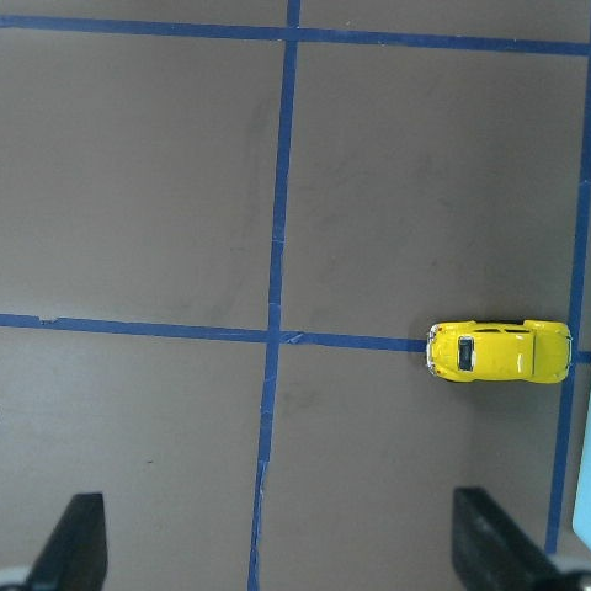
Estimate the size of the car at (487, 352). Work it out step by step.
True size ≈ 10.4 cm
Edges: (426, 352), (570, 352)
Apparent size = 570 − 426 = 144 px
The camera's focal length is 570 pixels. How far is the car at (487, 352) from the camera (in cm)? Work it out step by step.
Depth = focal length × true size ÷ apparent size = 570 × 10.4 ÷ 144 = 41.2 cm
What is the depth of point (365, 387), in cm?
46.1
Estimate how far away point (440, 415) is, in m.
0.46
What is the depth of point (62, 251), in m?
0.46
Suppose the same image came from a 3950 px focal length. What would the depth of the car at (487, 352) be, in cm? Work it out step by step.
Depth = focal length × true size ÷ apparent size = 3950 × 10.4 ÷ 144 = 285.3 cm
